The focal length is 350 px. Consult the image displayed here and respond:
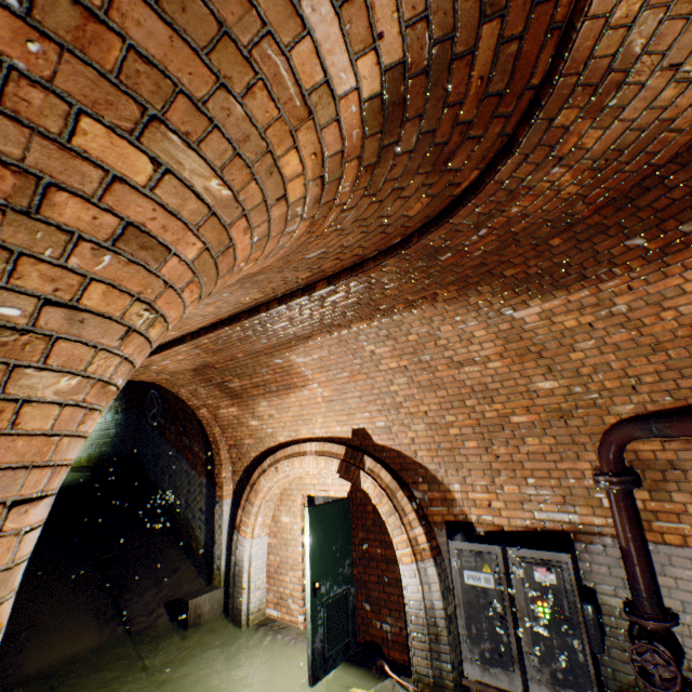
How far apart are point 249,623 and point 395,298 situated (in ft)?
20.7

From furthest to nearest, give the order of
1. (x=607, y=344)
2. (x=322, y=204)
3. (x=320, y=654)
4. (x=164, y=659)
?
(x=164, y=659)
(x=320, y=654)
(x=607, y=344)
(x=322, y=204)

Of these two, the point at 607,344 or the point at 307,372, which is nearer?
the point at 607,344

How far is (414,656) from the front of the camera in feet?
13.9

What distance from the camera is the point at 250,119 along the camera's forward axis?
1.06 metres

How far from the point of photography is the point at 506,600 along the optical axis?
3.62 m

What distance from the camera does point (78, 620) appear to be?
6.03 meters

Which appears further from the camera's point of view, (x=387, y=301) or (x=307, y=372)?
(x=307, y=372)

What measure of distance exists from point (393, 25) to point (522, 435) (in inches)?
163

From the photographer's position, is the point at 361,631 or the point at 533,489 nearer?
the point at 533,489

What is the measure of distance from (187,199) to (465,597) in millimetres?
4632

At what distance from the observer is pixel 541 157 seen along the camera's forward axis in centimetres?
176

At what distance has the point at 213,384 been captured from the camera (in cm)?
644

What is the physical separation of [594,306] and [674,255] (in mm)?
679

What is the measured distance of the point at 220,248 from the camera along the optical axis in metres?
1.31

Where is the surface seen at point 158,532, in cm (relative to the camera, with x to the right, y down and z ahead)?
(-446, 443, 823)

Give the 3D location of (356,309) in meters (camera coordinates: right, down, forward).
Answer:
(0.11, -0.38, 3.60)

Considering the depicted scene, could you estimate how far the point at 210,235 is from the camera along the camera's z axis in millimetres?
1220

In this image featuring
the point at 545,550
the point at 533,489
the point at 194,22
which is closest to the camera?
the point at 194,22

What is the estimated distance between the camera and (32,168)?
0.80 metres

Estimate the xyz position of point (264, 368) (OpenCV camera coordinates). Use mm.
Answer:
(-1311, 356, 5555)

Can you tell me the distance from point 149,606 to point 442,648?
562cm

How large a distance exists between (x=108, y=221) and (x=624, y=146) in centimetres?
227
